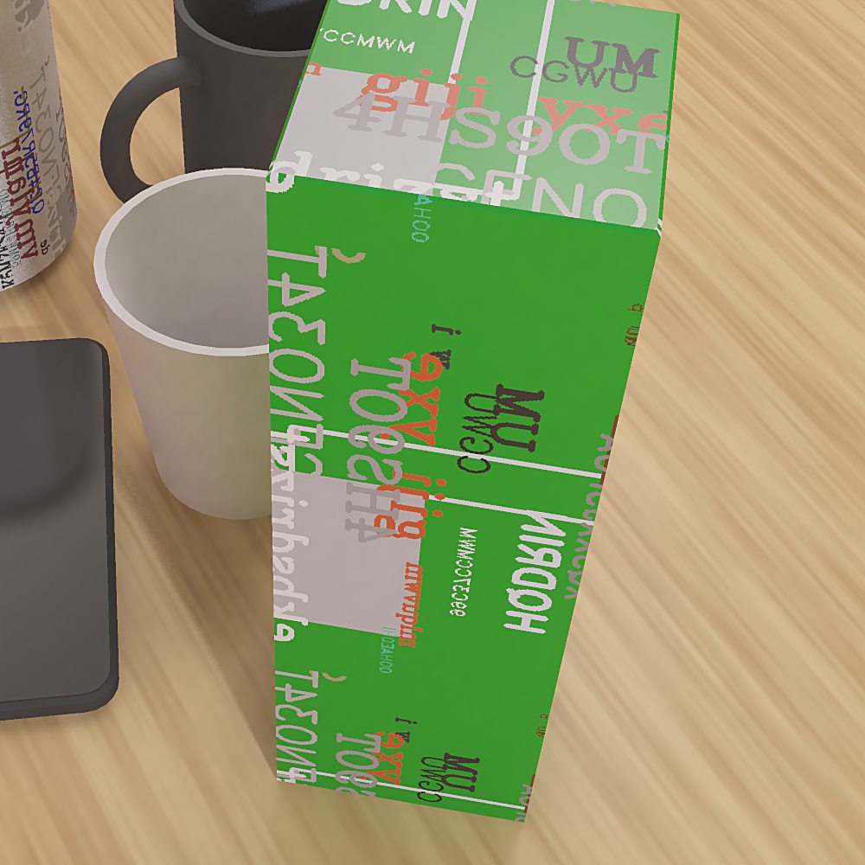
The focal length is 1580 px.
In this image, the depth of the cup near (201, 297) is roughly 496 millimeters.
The actual distance between the box near (451, 374) and the cup near (201, 297) is close to 209 millimeters.
distance from pixel (33, 303) to pixel (263, 409) is roughly 144 millimeters
The box near (451, 374) sits 304 millimeters from the camera.
